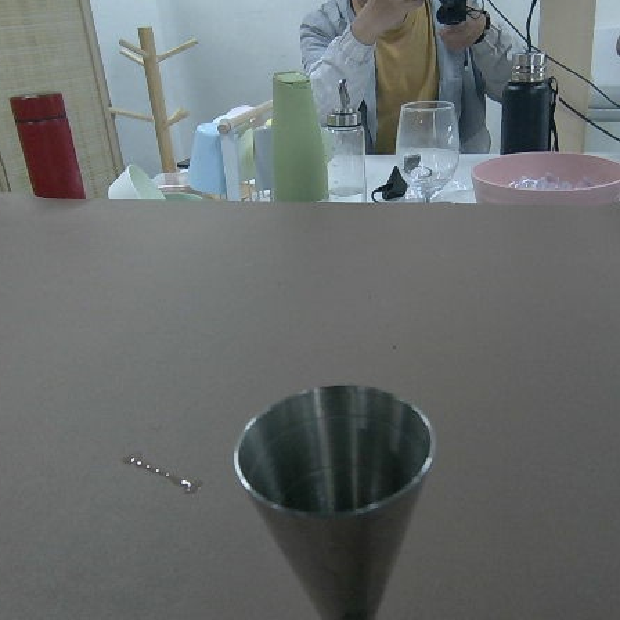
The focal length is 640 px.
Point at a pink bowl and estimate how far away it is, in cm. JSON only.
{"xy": [579, 166], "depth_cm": 89.4}
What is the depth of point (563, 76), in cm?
117.9
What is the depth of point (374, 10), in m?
1.08
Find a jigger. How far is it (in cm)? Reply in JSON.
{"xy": [332, 464], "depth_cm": 17.6}
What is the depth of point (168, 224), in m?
0.70
